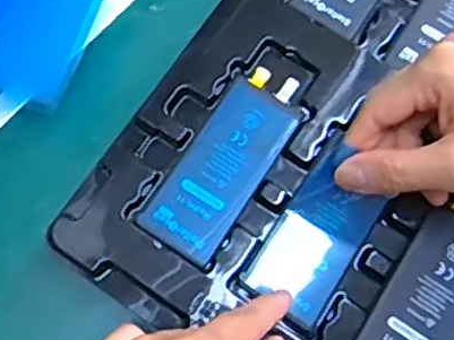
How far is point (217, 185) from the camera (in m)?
0.369
